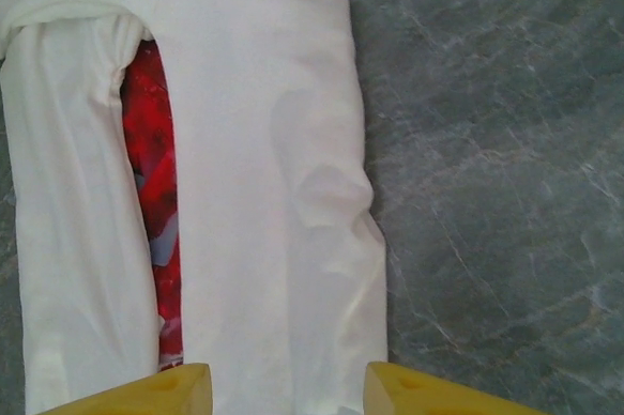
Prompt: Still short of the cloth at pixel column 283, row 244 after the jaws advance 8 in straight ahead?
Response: Nope

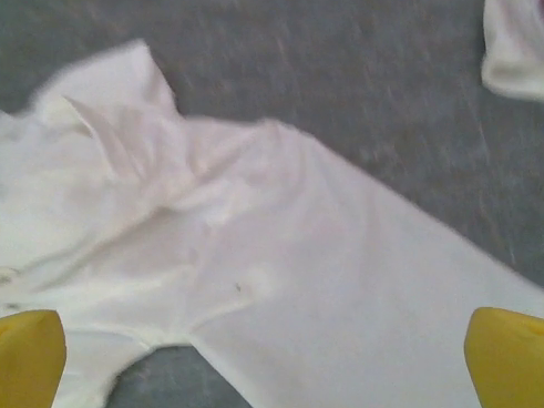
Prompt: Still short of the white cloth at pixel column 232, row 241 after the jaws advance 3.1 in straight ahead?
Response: Yep

